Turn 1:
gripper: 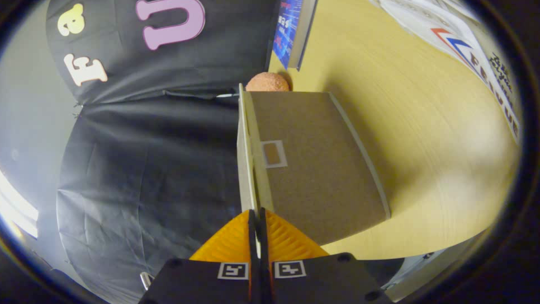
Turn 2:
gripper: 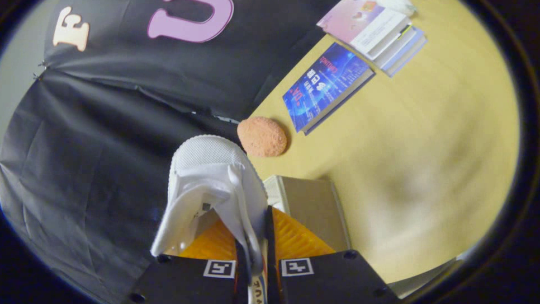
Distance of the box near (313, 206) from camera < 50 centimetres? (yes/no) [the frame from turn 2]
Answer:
Yes.
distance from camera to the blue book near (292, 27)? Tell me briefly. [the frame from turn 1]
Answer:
Its depth is about 34.6 centimetres.
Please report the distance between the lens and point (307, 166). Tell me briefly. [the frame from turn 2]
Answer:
48.0 centimetres or so.
